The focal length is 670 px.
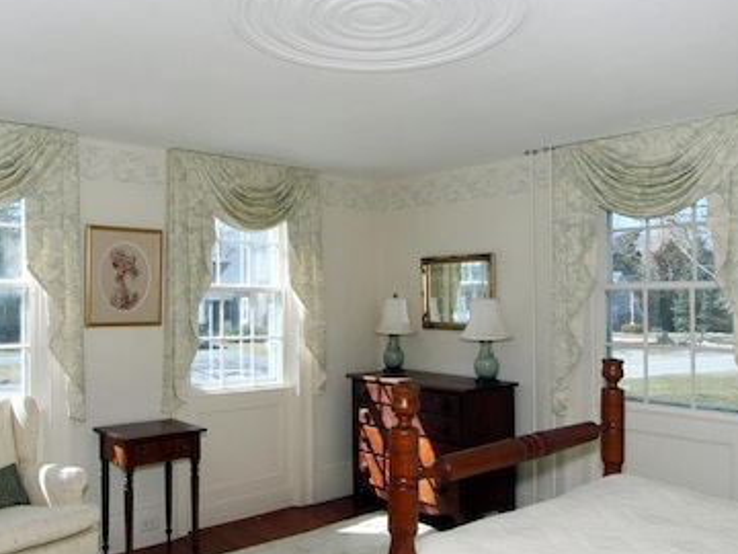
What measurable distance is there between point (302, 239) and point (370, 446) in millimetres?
1587

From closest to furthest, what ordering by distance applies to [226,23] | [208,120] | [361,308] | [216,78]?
[226,23], [216,78], [208,120], [361,308]

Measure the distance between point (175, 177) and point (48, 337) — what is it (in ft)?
4.21

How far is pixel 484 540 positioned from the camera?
214 centimetres

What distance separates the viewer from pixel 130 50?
2.57 metres

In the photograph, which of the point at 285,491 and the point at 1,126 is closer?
the point at 1,126

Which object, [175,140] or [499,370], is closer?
[175,140]

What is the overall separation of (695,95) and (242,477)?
3512mm

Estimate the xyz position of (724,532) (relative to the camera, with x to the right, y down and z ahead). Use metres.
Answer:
(1.16, 0.85, 2.37)

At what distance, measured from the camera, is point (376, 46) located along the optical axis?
2589 millimetres

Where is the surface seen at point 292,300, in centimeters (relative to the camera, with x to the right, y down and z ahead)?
(-59, 18, 500)

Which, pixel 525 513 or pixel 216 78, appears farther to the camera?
pixel 216 78

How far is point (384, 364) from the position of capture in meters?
5.34

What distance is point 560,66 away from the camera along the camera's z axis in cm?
299

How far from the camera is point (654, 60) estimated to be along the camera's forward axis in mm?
2970

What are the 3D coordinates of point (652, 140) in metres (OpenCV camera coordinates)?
(1.58, -0.76, 4.12)

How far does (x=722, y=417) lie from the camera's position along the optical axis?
396 centimetres

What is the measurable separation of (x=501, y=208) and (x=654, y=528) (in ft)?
9.29

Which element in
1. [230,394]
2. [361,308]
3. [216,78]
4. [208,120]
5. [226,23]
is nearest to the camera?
[226,23]

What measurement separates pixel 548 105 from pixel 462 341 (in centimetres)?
201

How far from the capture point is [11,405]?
128 inches

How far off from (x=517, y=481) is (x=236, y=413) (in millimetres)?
1971

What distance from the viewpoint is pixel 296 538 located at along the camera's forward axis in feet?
13.5
